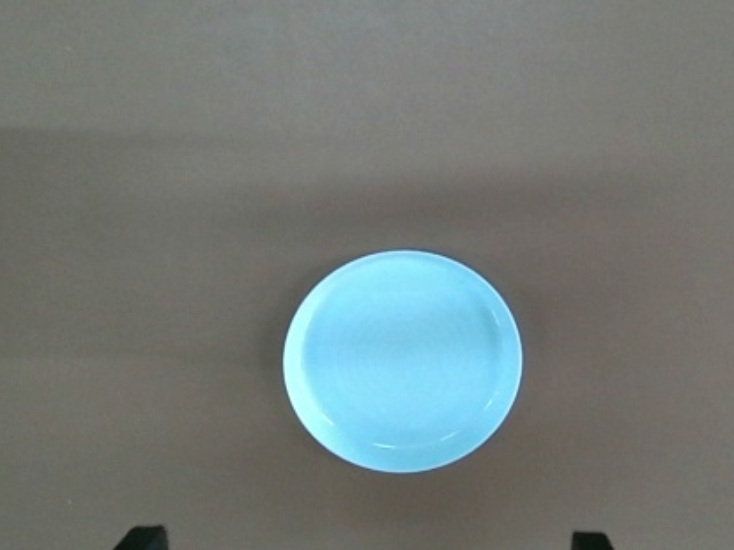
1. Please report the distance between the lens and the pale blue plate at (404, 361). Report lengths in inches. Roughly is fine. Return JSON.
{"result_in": 21}
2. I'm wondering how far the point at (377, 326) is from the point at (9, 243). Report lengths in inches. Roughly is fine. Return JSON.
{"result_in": 11}
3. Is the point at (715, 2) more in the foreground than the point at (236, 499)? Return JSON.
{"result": true}
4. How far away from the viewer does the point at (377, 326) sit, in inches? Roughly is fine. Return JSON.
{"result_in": 21}
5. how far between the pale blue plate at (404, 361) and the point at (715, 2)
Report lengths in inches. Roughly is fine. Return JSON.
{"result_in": 14}
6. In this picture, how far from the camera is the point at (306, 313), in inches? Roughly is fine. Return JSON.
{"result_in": 21}
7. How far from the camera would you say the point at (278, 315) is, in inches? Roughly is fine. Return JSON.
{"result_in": 21}
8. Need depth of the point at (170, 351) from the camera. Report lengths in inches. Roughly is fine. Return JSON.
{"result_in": 21}
